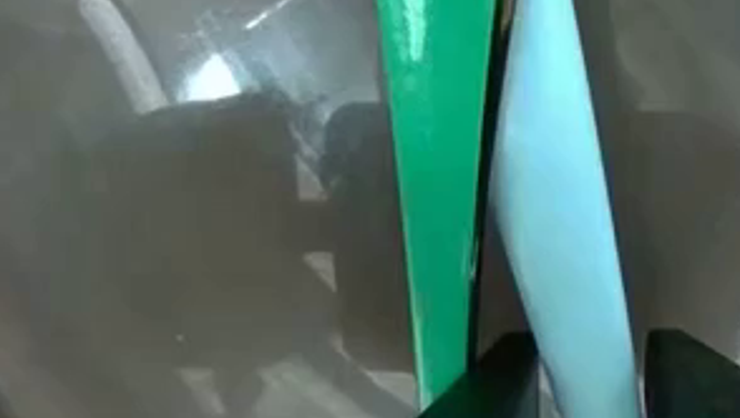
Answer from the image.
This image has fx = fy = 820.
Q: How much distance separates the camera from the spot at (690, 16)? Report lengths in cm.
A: Maybe 10.0 centimetres.
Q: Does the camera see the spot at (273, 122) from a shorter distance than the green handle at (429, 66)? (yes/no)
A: No.
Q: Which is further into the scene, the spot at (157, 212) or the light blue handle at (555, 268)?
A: The spot at (157, 212), it's more distant.
